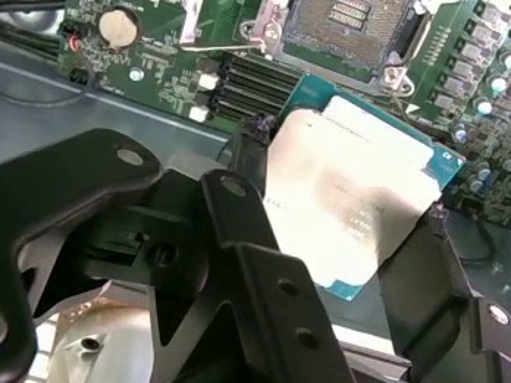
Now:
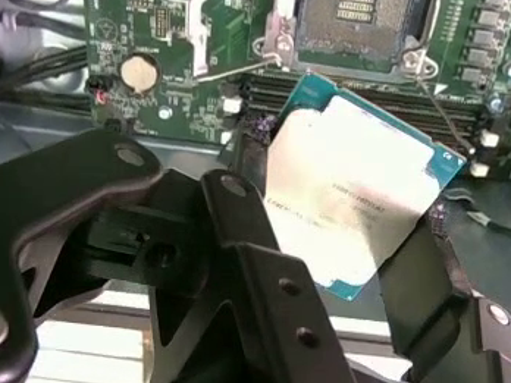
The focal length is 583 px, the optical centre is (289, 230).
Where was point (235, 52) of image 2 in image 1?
[221, 29]
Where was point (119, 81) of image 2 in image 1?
[95, 31]
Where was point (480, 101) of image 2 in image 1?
[446, 129]
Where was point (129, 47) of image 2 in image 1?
out of view
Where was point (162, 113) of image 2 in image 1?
[133, 74]
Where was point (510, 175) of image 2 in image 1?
[458, 205]
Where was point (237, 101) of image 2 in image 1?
[213, 79]
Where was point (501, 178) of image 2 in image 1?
[450, 206]
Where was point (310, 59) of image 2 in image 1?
[294, 52]
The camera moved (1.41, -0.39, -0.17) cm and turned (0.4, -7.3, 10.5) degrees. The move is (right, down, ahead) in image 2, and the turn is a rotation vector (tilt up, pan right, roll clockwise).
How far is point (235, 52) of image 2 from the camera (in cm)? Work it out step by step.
Same point in image 1: (221, 29)
Lens distortion: small
With the camera's turn undone = (221, 29) rotated by (-0.4, 7.3, -10.5) degrees = (261, 44)
Parallax in x = 261 - 235 = 26 px
Pixels from centre = 261 - 289 = -28 px
Depth = (focal length × move right - pixels from centre × move ahead) / parallax = (583 × 1.41 - (-28) × (-0.17)) / 26 = (822.03 - 4.76) / 26 = 817.27 / 26 = 31.4 cm
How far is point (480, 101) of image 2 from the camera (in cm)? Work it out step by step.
Same point in image 1: (446, 129)
Lens distortion: small
With the camera's turn undone = (446, 129) rotated by (-0.4, 7.3, -10.5) degrees = (506, 94)
Parallax in x = 506 - 480 = 26 px
Pixels from centre = 506 - 289 = 217 px
Depth = (focal length × move right - pixels from centre × move ahead) / parallax = (583 × 1.41 - 217 × (-0.17)) / 26 = (822.03 - (-36.89)) / 26 = 858.92 / 26 = 33.0 cm
